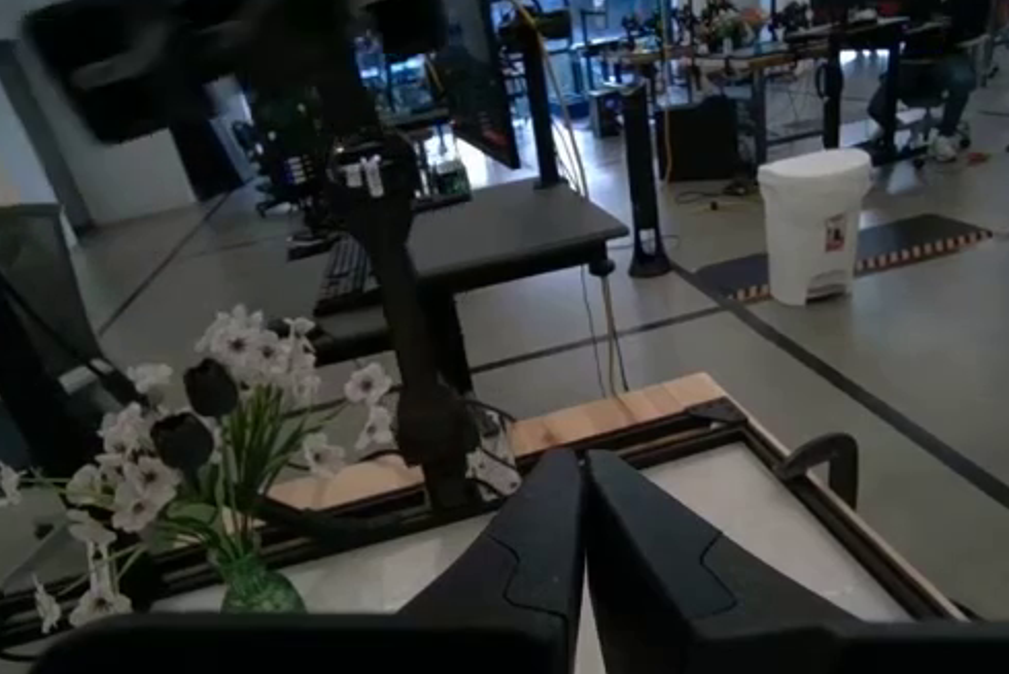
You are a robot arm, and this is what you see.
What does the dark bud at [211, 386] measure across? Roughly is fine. 3 cm.
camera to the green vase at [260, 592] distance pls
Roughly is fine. 61 cm.
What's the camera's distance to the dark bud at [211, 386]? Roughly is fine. 48 cm.
